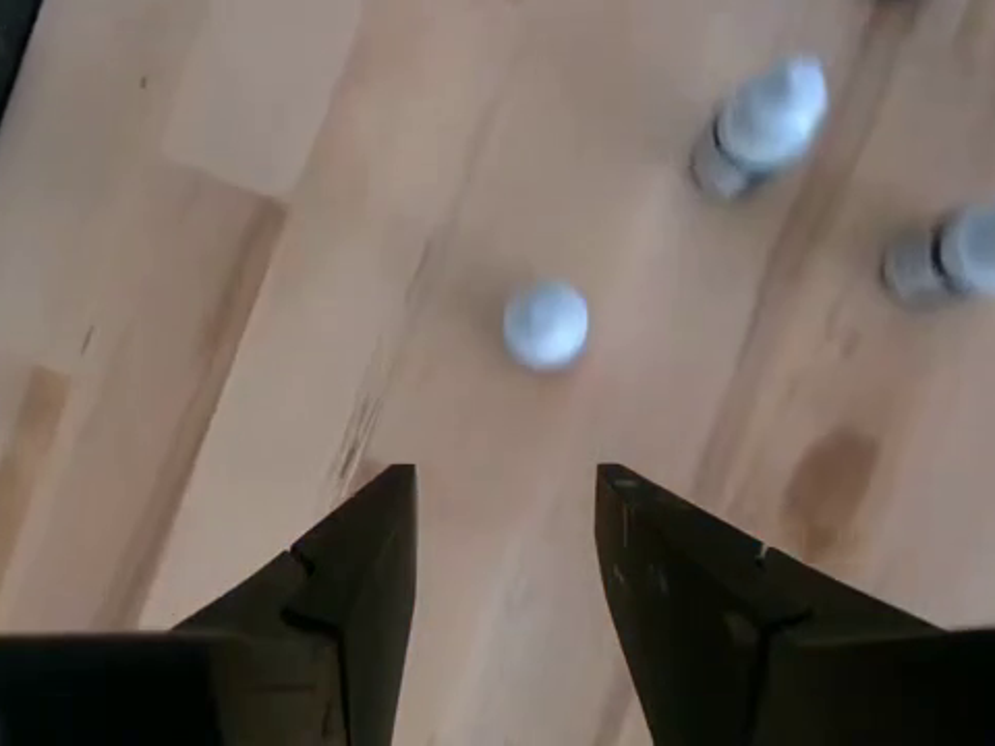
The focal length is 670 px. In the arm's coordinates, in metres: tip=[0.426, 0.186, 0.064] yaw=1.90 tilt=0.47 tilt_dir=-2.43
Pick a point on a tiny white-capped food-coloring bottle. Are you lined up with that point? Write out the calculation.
Tiny white-capped food-coloring bottle: pixel (546, 328)
Going straight down, the gripper lands at: (535, 464)
Offset right in the picture: about 0.005 m
Offset up in the picture: about 0.029 m
Picture right, in the arm's axes = (cos(yaw), sin(yaw)) = (cos(1.90), sin(1.90)) = (-0.323, 0.946)
Picture up, in the arm's axes = (-sin(yaw), cos(yaw)) = (-0.946, -0.323)
Move = offset right * picture right + offset up * picture up = 0.005 * (-0.323, 0.946) + 0.029 * (-0.946, -0.323) = (-0.029, -0.005) m
Goal = tip + move = (0.426, 0.186) + (-0.029, -0.005) = (0.397, 0.181) m
Length of the move = sqrt((-0.029)^2 + (-0.005)^2) = 0.029 m
Lined up (within 0.02 m)? 0.029 >= 0.02, so no
